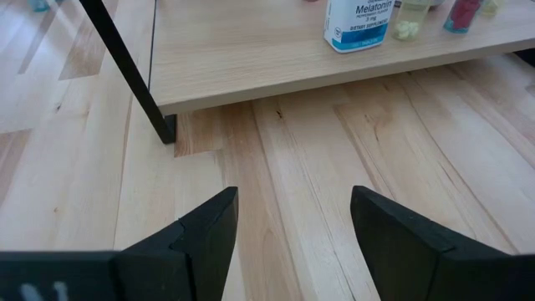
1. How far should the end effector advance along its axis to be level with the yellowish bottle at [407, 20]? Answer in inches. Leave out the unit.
7.0
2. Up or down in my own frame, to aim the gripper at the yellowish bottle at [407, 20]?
up
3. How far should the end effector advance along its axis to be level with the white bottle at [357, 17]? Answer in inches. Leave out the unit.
5.7
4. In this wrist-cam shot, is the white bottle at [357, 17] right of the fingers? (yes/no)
Yes
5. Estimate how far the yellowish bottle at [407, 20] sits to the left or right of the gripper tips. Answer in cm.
right 11.1
